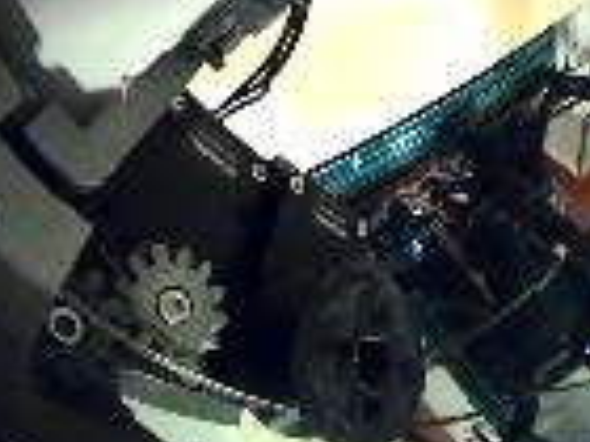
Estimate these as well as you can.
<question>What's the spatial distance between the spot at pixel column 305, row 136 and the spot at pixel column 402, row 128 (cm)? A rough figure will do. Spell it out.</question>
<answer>Thirteen centimetres</answer>
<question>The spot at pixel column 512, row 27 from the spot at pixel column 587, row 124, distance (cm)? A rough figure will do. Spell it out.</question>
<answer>Ninety-six centimetres</answer>
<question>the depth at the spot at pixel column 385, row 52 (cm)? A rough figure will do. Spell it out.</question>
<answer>Sixteen centimetres</answer>
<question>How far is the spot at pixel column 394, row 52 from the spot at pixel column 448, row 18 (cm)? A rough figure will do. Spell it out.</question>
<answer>Four centimetres</answer>
